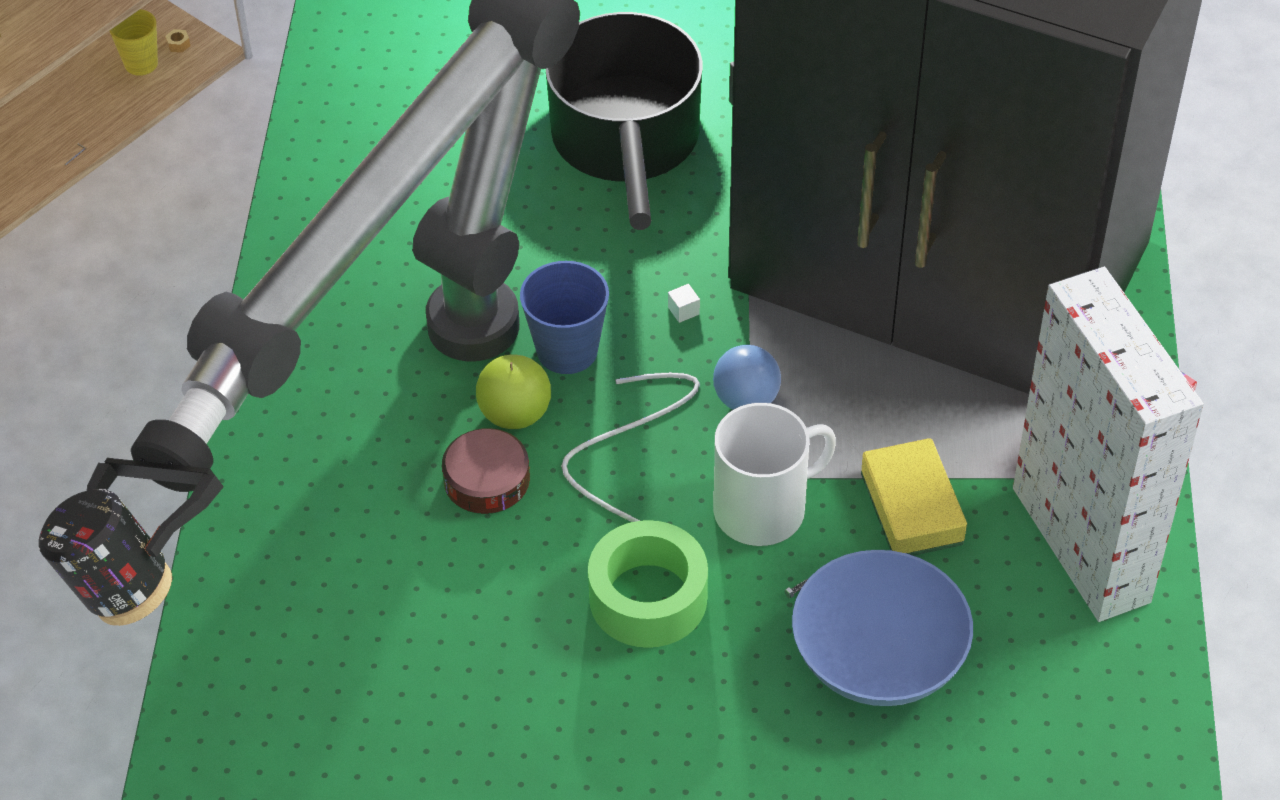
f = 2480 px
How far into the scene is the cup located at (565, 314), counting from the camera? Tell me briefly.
Around 8.4 feet.
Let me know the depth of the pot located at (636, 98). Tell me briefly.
That's 9.1 feet.
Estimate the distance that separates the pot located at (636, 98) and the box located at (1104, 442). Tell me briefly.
I'd say 2.7 feet.
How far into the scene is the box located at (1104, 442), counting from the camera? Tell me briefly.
Looks like 7.2 feet.
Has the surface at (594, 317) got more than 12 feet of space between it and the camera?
No.
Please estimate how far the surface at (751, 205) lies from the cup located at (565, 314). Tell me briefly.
They're about 0.7 feet apart.
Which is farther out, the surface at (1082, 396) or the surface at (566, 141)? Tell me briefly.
The surface at (566, 141).
